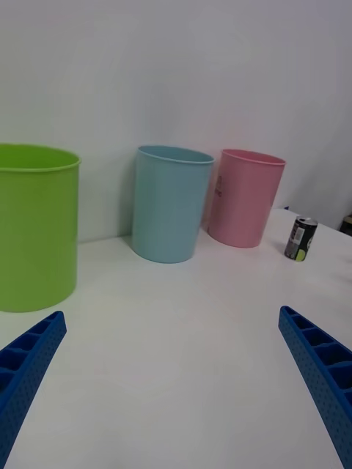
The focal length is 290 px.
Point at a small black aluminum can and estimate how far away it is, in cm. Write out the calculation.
Position in the image: (300, 239)
Opposite edges: (292, 259), (308, 218)
Apparent size = √((308 − 292)² + (259 − 218)²) = 44 px
Physical size ≈ 10.4 cm
Distance from the camera = focal length × physical size ÷ apparent size = 290 × 10.4 ÷ 44 = 68.5 cm
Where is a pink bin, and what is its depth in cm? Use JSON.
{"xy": [243, 196], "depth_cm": 65.1}
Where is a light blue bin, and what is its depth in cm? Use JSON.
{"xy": [171, 203], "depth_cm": 52.6}
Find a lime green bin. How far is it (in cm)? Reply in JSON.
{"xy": [33, 225], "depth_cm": 37.1}
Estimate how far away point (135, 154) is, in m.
0.604
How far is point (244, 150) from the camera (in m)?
0.765
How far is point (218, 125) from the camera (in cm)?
70.2
